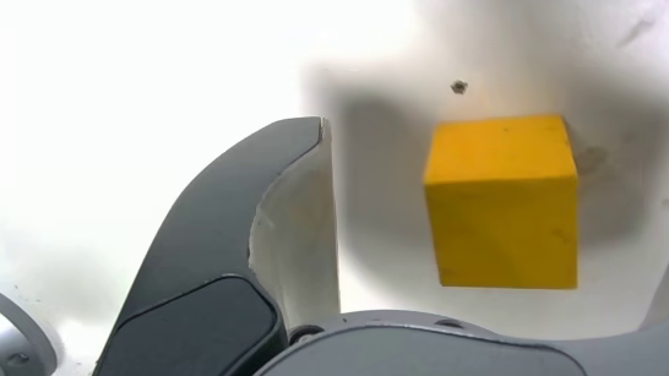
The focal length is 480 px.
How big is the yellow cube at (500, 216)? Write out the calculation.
Real span ≈ 5.4 cm
Edges: (500, 119), (500, 285)
Apparent span = 285 - 119 = 166 px
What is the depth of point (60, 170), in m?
0.245
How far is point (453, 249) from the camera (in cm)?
14.8
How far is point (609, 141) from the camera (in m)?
0.155
